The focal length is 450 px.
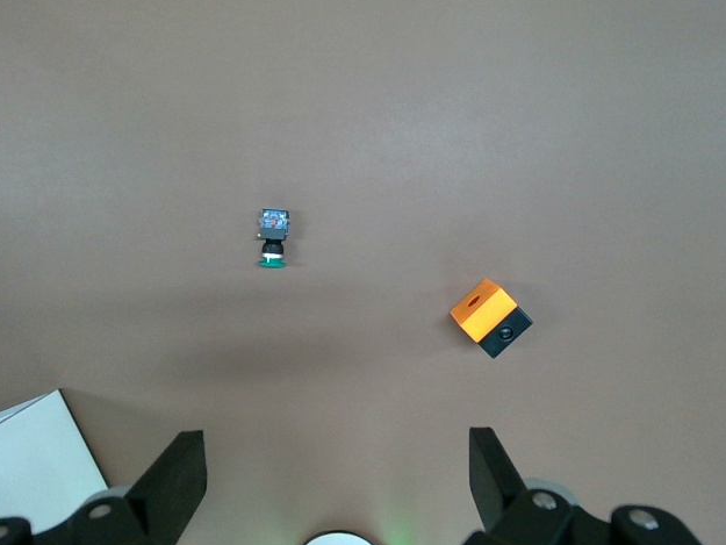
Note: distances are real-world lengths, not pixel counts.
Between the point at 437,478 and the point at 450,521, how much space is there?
0.08 meters

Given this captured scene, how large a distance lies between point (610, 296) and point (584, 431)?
0.691ft

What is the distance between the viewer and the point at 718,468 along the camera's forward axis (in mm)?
684

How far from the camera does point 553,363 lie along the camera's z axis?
658 mm

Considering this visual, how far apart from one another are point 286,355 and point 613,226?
503 mm

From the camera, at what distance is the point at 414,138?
24.00 inches

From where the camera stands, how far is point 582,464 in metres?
0.68

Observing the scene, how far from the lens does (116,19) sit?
1.927 ft

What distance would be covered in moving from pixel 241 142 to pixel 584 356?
580mm

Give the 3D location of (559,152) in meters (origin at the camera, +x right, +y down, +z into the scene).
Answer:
(0.270, -0.164, 0.612)

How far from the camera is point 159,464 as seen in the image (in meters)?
0.13

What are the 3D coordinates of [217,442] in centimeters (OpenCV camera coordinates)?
(-22.0, 25.7, 67.9)

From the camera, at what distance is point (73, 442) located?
652 mm

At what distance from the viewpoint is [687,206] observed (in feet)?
2.04

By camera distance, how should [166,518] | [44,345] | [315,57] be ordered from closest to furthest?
[166,518] → [315,57] → [44,345]

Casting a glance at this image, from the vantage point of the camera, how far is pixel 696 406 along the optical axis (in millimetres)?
668

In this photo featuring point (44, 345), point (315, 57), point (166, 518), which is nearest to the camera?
point (166, 518)

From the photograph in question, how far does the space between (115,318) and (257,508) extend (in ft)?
1.18

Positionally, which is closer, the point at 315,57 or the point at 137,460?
the point at 315,57

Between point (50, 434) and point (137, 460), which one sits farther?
point (137, 460)

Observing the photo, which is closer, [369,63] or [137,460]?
[369,63]

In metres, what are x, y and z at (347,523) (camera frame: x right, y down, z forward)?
(-0.024, 0.394, 0.702)

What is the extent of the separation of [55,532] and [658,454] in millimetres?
810
